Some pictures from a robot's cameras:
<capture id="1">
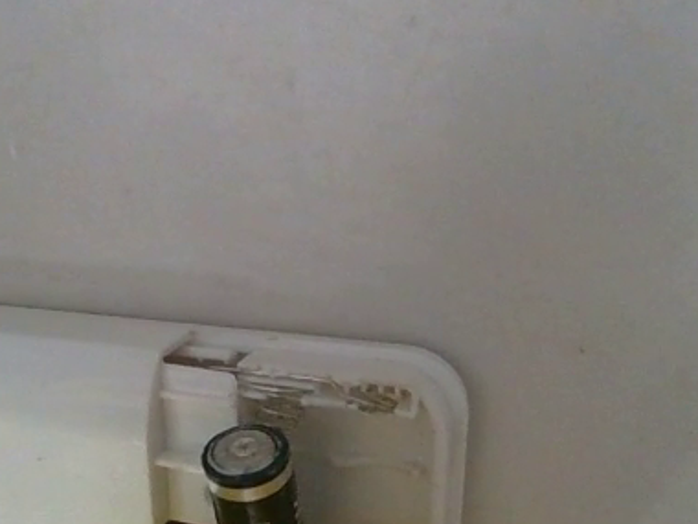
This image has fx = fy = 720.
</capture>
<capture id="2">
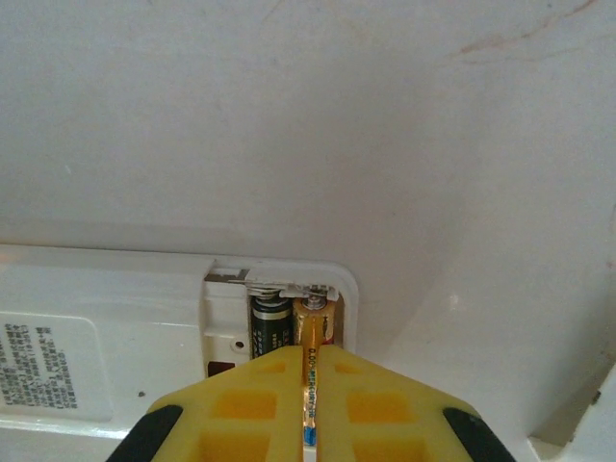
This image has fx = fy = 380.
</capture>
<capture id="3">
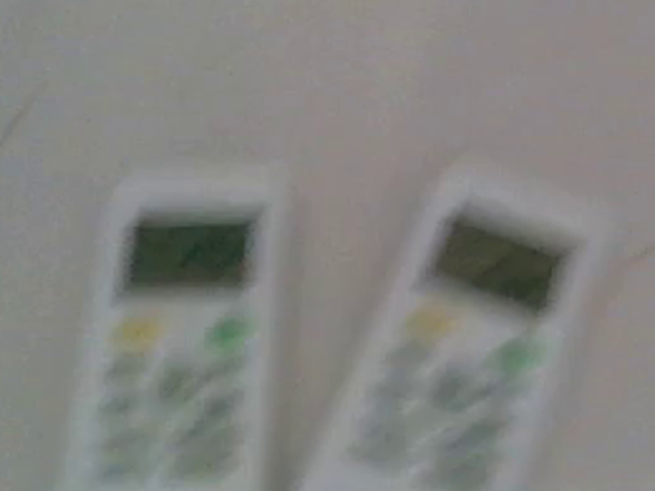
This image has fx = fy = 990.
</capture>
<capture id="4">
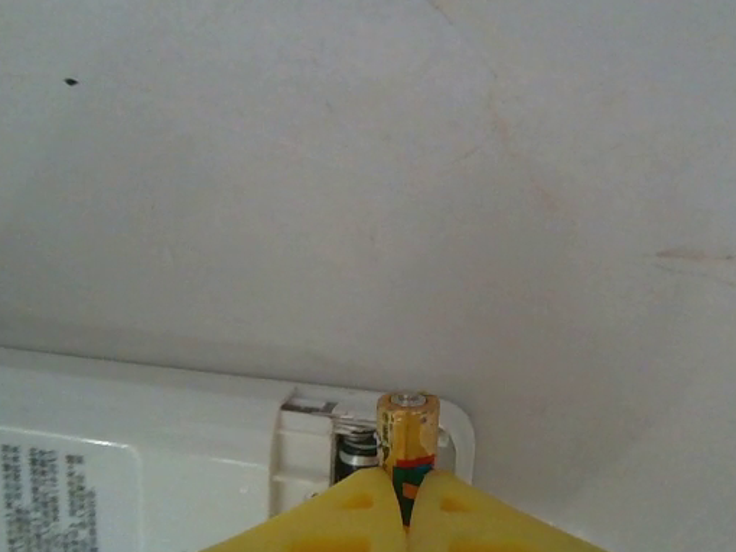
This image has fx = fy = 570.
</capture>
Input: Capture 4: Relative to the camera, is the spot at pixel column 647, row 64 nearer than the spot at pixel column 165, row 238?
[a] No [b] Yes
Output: b
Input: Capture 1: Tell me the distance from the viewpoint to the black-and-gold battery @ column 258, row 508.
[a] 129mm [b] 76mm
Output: b
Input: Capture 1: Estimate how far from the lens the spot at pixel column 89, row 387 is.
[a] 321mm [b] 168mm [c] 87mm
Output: c
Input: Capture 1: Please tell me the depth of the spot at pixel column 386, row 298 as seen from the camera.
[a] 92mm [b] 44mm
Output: a
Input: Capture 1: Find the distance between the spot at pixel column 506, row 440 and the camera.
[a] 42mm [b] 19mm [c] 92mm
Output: c
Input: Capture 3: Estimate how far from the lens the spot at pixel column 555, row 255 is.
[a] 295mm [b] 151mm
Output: a
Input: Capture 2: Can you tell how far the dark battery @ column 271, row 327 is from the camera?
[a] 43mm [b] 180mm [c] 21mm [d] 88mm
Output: d
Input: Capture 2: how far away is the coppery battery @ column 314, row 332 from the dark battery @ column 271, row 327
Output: 10mm.
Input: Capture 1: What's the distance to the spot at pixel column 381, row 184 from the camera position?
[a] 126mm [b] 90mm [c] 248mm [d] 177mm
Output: b
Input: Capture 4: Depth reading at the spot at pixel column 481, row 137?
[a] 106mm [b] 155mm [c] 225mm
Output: a
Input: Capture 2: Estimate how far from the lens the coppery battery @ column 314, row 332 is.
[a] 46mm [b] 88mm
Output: b
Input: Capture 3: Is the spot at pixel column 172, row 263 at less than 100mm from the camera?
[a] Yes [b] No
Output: b
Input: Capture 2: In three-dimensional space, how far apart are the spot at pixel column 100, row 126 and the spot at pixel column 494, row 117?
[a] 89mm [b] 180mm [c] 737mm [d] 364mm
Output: a
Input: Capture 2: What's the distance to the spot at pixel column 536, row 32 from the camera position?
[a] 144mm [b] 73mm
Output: b
